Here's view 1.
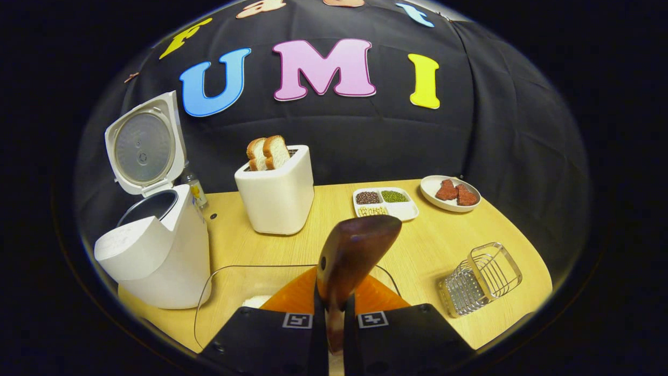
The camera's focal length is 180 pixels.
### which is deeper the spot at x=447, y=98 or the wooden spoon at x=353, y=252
The spot at x=447, y=98

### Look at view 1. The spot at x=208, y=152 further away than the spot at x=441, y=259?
Yes

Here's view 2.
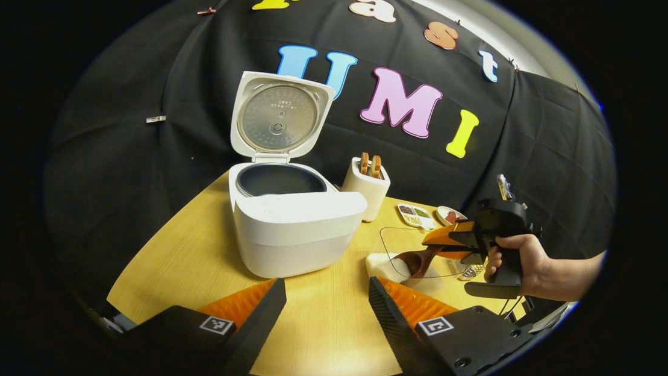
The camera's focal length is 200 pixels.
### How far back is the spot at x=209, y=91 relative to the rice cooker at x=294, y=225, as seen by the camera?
34.6 cm

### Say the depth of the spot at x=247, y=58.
57.7 cm

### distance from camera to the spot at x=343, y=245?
35.8 cm

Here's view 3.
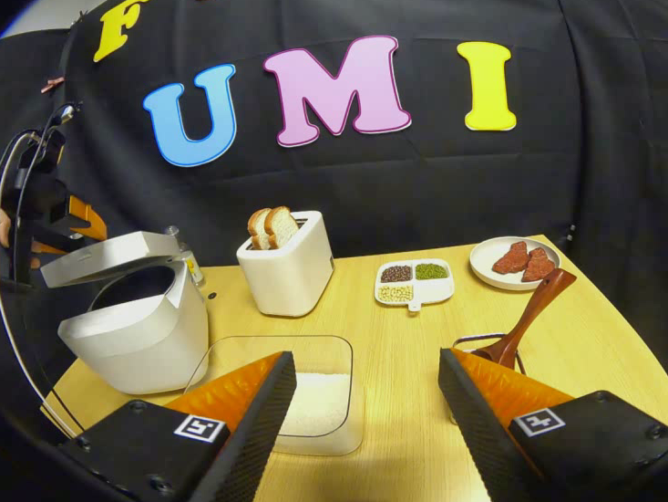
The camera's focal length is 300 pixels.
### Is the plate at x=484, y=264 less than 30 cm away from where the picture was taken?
No

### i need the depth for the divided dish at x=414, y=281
58.3 cm

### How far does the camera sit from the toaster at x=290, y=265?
51.5 cm

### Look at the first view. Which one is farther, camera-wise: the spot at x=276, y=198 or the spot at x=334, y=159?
The spot at x=334, y=159

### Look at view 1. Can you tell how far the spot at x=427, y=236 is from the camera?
31.9 cm

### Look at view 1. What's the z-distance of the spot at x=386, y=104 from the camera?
56.4 cm

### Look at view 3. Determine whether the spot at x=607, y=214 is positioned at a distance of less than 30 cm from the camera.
No

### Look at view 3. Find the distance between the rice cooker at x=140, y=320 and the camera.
31.3 cm

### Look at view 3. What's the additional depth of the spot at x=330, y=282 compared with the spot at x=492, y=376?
56.5 cm

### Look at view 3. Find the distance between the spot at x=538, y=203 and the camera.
75.2 cm

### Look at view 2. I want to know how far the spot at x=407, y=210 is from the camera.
76.9 cm

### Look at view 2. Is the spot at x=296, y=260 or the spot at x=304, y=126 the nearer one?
The spot at x=296, y=260

